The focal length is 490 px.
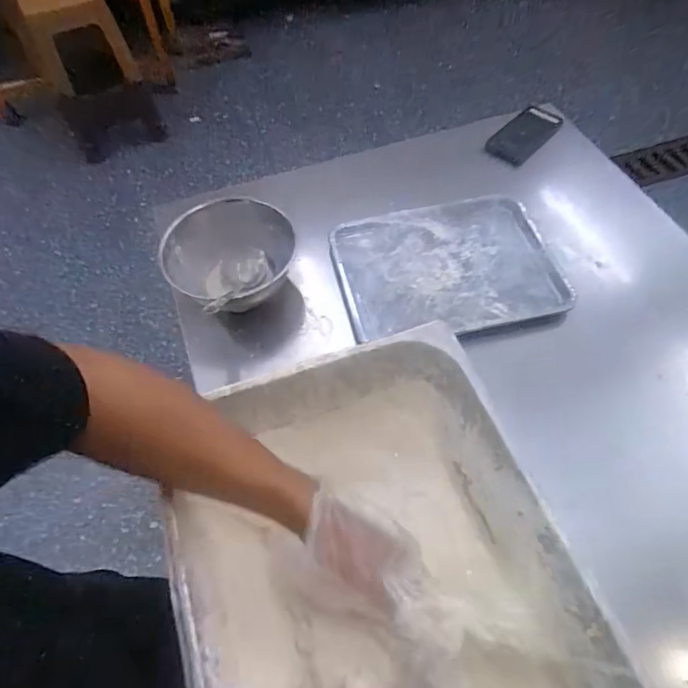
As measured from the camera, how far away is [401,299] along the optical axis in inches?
27.76

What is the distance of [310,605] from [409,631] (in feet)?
0.290

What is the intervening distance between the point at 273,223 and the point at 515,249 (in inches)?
14.53

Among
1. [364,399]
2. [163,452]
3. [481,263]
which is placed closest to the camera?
[163,452]

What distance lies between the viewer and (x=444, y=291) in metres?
0.705

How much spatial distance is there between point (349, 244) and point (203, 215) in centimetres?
22.2

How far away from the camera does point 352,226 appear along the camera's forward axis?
2.534 feet

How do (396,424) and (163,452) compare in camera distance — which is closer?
(163,452)

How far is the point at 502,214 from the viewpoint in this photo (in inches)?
30.51

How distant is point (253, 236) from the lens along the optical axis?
0.736m

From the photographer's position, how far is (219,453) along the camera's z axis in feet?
1.299

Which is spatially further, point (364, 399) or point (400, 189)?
point (400, 189)

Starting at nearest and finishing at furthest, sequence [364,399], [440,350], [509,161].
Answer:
[440,350], [364,399], [509,161]

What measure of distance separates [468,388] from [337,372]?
0.140 meters

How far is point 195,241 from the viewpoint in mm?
720

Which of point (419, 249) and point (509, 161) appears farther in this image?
point (509, 161)

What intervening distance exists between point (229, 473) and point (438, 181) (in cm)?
80.6

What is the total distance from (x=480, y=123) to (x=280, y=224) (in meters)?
0.473

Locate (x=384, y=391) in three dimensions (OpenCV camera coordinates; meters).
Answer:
(0.047, 0.055, 0.566)

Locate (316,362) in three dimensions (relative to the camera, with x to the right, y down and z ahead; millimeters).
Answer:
(-28, 19, 500)

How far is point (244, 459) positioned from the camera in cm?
39.9

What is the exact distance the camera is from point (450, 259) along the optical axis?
74.0 cm

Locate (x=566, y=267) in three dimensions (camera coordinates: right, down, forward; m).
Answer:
(0.344, -0.119, 0.753)
